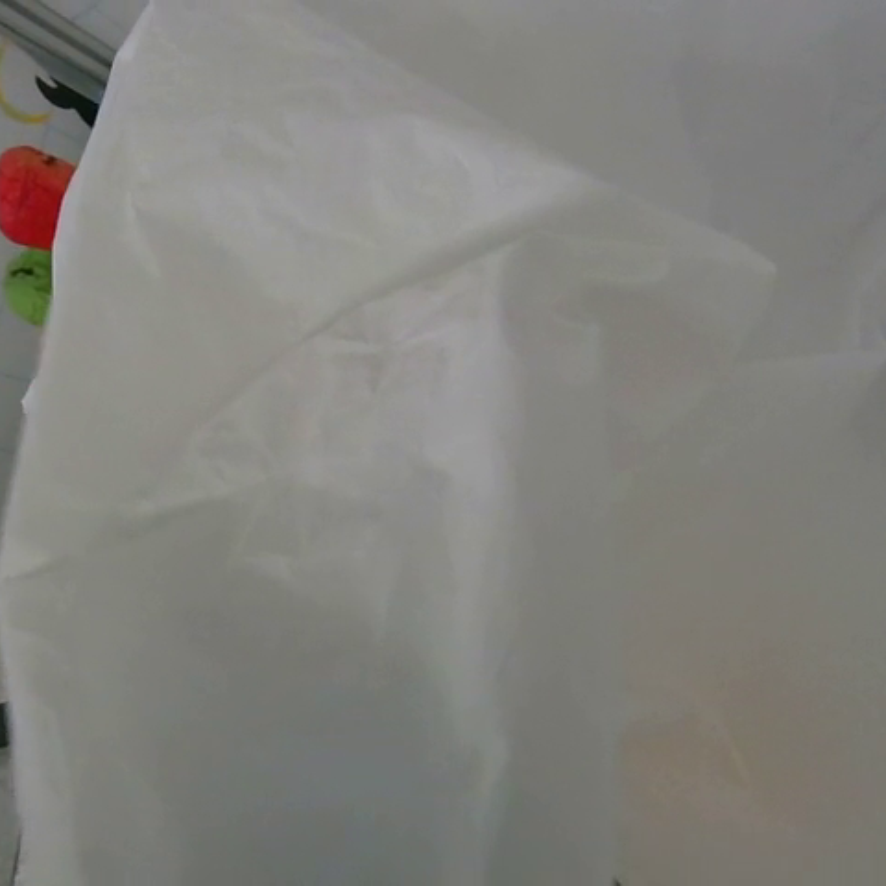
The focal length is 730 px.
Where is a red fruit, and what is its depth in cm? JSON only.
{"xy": [34, 176], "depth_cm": 44.1}
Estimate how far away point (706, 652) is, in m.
0.226
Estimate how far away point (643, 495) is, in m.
0.240
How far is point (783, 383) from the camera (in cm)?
23.2
